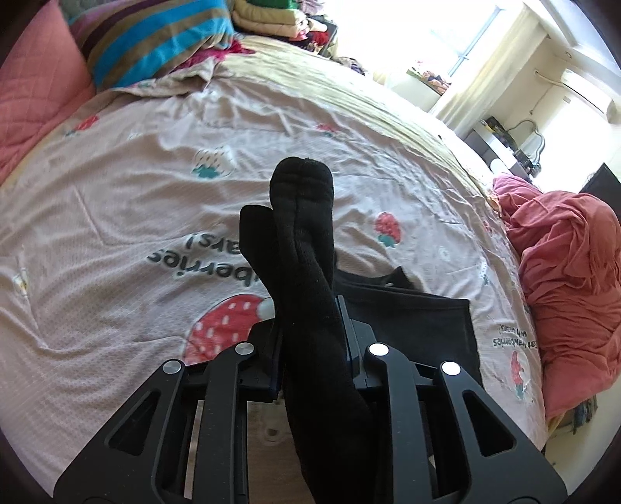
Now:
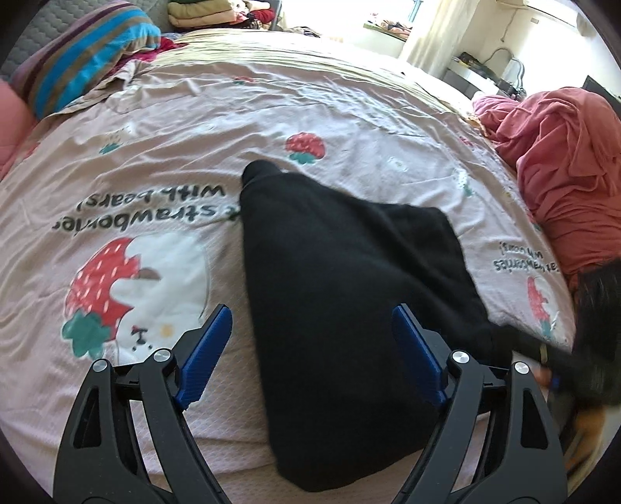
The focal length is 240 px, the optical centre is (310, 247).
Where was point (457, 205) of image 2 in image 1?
[477, 293]
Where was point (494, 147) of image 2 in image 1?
[506, 231]
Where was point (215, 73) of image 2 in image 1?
[300, 110]
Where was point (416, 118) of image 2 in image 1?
[457, 203]
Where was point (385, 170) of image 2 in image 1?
[437, 259]
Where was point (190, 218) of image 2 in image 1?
hidden
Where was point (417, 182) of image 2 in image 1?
[455, 271]
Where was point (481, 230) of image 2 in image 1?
[489, 314]
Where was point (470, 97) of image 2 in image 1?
[488, 164]
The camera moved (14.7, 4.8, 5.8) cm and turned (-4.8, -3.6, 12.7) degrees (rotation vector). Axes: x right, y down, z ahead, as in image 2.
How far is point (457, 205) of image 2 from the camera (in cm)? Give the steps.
Same point in image 1: (477, 293)
Lens distortion: too large to triangulate
Depth by eye ≈ 31.7 cm
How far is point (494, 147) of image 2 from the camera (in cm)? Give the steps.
Same point in image 1: (506, 231)
Lens distortion: too large to triangulate
Depth by eye ≈ 60.3 cm
